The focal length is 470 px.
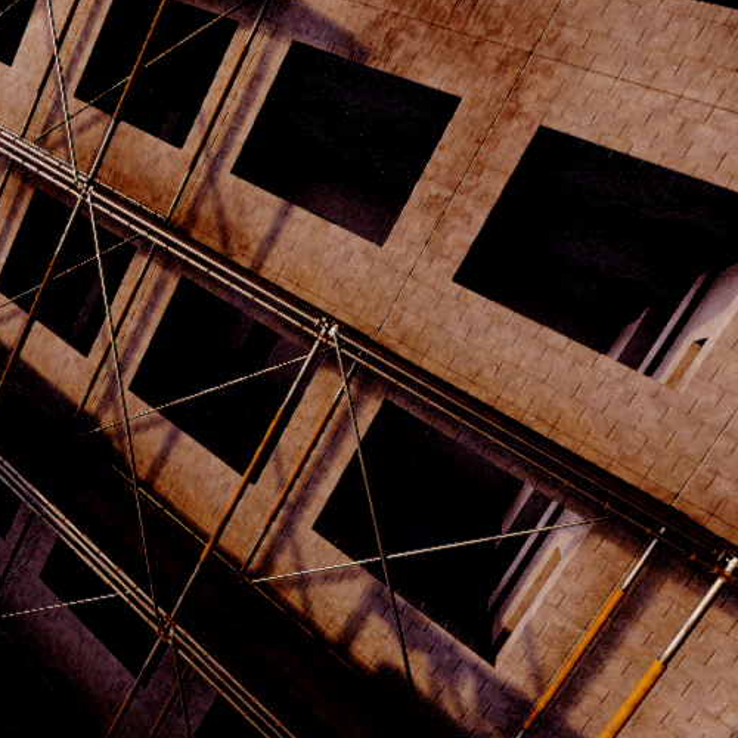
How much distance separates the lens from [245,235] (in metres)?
7.31

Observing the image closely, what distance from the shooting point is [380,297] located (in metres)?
6.64

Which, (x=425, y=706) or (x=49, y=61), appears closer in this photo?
(x=425, y=706)

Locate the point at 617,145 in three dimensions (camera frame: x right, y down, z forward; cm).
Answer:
(294, -267, 589)

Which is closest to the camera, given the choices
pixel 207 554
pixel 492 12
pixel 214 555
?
pixel 207 554

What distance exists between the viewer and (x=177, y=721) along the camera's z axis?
23.9 ft

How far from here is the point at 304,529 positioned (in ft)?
22.4

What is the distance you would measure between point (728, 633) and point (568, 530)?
2.94 meters

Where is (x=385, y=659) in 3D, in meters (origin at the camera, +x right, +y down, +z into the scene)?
(0.21, 3.93, 6.40)

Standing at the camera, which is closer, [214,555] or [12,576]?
[214,555]

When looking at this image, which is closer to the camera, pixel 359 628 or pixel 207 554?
pixel 207 554

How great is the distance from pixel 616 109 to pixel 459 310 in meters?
2.96

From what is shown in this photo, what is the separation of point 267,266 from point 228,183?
158cm

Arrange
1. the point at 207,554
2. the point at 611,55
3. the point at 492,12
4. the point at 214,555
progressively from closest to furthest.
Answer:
the point at 207,554
the point at 611,55
the point at 492,12
the point at 214,555

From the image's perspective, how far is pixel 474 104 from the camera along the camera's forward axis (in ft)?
21.0

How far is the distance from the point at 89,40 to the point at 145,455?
25.3 ft

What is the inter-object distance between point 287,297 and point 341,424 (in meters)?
2.14

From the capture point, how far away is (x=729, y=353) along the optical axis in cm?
548

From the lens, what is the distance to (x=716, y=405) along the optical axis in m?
5.50

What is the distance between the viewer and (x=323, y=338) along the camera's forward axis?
4.95 metres

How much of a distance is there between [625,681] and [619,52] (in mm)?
7389

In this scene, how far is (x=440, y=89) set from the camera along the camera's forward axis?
6526mm

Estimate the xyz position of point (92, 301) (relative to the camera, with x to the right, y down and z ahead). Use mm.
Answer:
(-7136, -1719, 11670)
